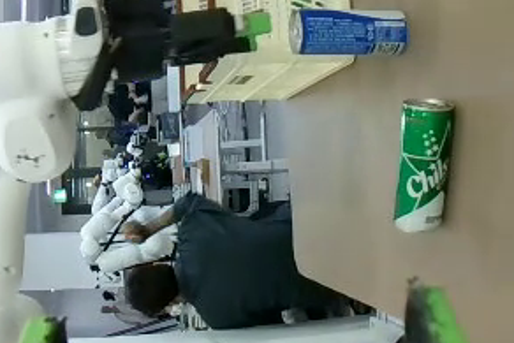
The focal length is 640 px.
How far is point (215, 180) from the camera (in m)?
3.099
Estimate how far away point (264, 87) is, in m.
1.054
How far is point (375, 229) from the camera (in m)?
0.831
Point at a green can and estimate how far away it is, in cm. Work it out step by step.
Position in the image: (426, 118)
Edges: (419, 230), (429, 100)
Apparent size = √((429 − 419)² + (230 − 100)²) = 130 px
True size ≈ 13.5 cm
Distance = focal length × true size ÷ apparent size = 640 × 13.5 ÷ 130 = 66.5 cm
